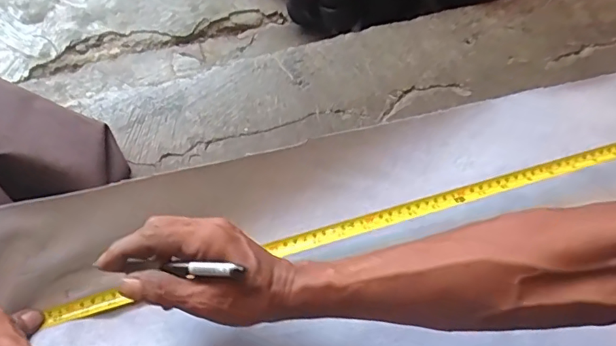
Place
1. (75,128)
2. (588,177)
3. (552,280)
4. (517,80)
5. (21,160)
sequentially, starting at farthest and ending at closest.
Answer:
(517,80) > (588,177) > (75,128) > (21,160) > (552,280)

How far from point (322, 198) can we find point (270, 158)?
72 mm

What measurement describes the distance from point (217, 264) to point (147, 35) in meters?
0.55

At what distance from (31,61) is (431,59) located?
1.909 feet

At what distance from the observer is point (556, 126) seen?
0.59 meters

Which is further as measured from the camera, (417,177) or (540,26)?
(540,26)

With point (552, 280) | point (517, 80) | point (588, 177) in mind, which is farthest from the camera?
point (517, 80)

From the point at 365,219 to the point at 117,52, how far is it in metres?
0.50

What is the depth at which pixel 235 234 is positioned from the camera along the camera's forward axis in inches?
14.94

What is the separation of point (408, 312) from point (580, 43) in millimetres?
464

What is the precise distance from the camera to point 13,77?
0.72 m

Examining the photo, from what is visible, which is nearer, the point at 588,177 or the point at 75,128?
the point at 75,128

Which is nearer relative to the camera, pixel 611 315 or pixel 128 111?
pixel 611 315

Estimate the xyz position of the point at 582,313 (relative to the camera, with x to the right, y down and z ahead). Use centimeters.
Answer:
(18.5, 9.6, 34.8)

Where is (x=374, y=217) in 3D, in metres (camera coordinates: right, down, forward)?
(0.065, 0.045, 0.501)

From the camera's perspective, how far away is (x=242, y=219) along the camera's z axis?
0.49 m

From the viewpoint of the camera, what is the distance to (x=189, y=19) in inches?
31.53

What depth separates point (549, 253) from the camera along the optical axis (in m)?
0.34

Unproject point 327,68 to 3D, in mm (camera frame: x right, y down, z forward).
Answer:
(22, -124, 610)

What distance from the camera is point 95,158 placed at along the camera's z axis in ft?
1.56

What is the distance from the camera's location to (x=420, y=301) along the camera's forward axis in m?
0.37

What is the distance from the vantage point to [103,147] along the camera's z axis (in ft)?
1.60

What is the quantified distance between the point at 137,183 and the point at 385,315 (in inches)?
9.80
